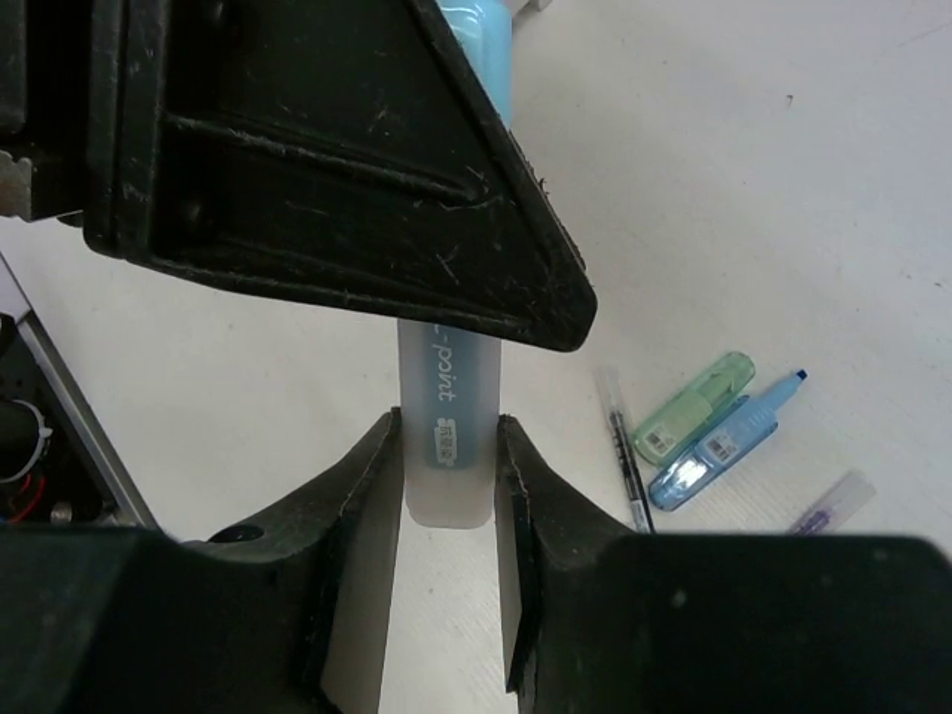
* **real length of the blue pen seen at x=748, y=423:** 11.6 centimeters.
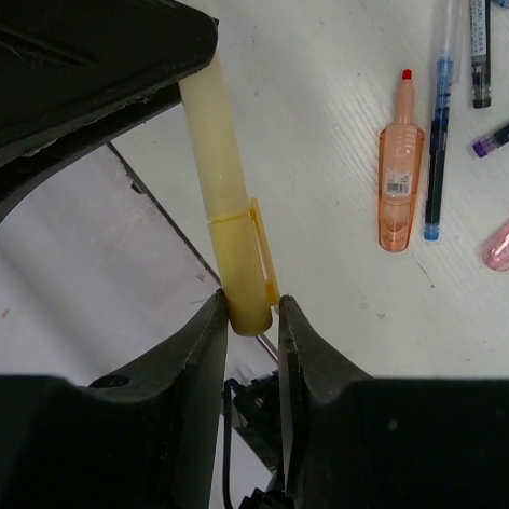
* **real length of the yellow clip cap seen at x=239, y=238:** 3.9 centimeters.
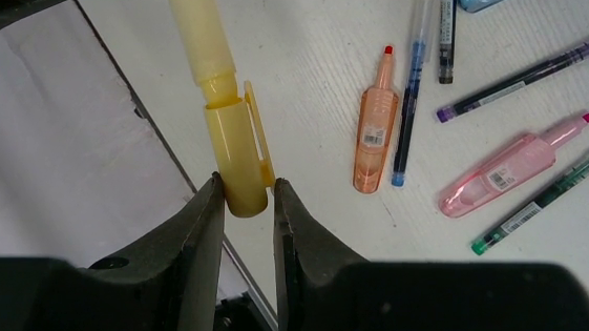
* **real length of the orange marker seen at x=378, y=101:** 11.5 centimeters.
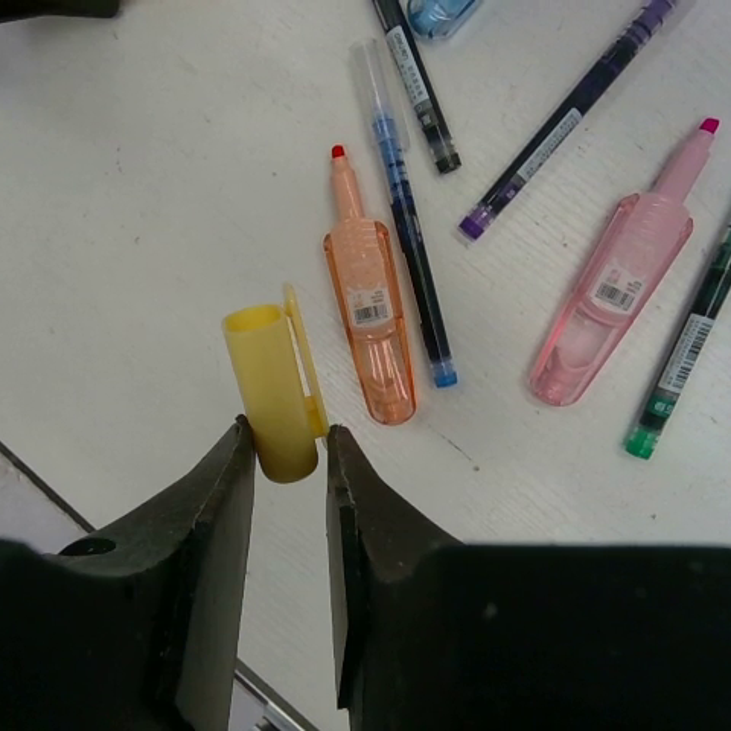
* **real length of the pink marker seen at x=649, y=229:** 11.6 centimeters.
